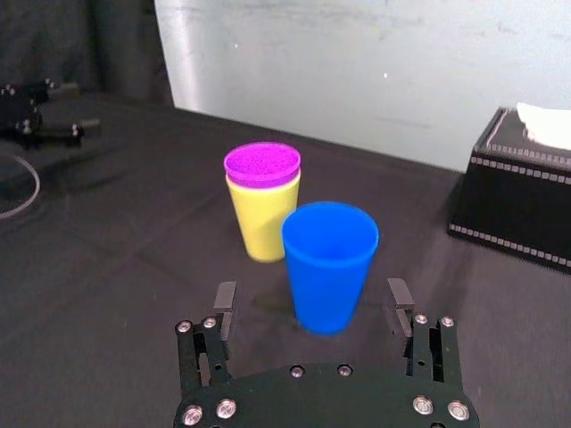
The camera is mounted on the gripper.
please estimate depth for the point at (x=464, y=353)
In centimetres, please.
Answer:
Maybe 25 centimetres.
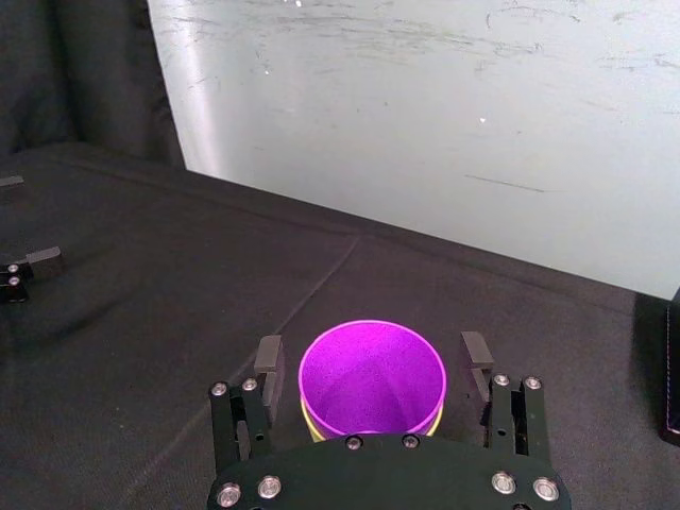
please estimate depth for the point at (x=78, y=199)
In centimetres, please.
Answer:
Maybe 52 centimetres.
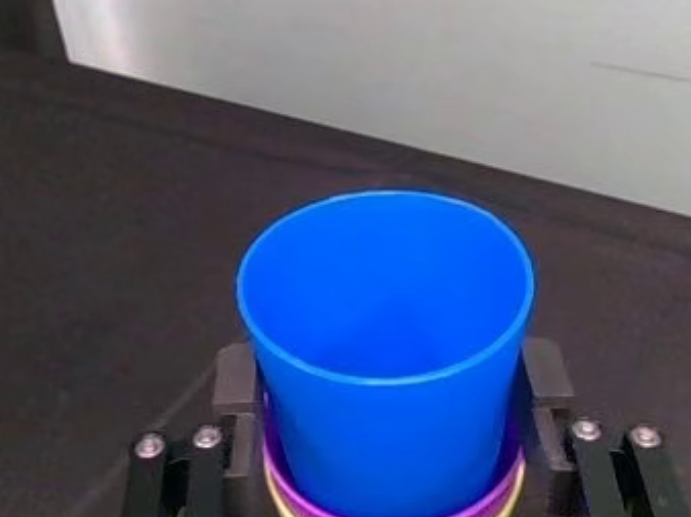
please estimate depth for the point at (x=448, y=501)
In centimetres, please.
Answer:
Maybe 18 centimetres.
